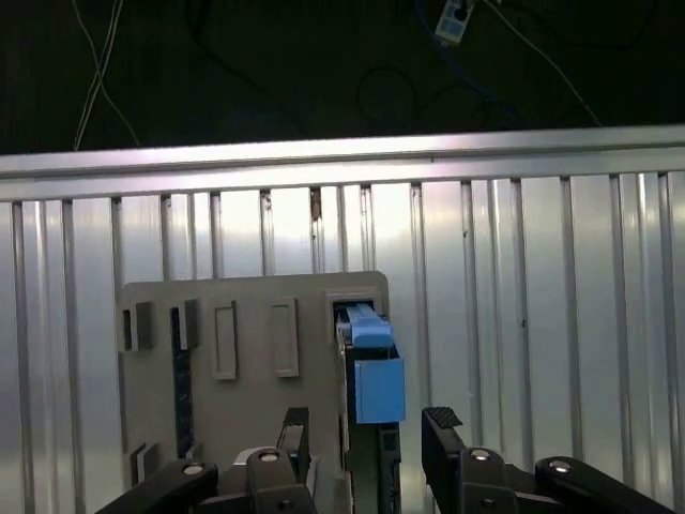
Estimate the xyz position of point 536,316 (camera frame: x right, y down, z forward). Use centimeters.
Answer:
(15.6, 4.3, 33.5)

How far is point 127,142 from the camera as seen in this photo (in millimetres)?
1174

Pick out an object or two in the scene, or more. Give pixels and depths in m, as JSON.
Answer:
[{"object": "disk", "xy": [375, 375], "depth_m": 0.175}]

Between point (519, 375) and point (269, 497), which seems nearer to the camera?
point (269, 497)

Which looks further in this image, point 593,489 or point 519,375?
point 519,375

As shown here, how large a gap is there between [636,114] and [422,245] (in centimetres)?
119.1

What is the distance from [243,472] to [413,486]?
268 millimetres

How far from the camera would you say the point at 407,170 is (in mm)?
337

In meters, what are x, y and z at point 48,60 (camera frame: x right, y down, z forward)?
(-0.815, -0.563, 1.176)

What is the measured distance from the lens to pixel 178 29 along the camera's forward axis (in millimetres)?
1172

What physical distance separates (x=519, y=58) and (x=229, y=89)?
0.806 metres

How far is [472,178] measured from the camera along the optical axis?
0.336 m

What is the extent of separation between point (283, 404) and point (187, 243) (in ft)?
0.479

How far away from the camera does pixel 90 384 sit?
335mm

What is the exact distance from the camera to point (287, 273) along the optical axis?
0.335 meters

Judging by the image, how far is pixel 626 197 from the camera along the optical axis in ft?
1.099

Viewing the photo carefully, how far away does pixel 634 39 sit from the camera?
1169 millimetres

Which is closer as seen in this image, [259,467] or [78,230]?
[259,467]
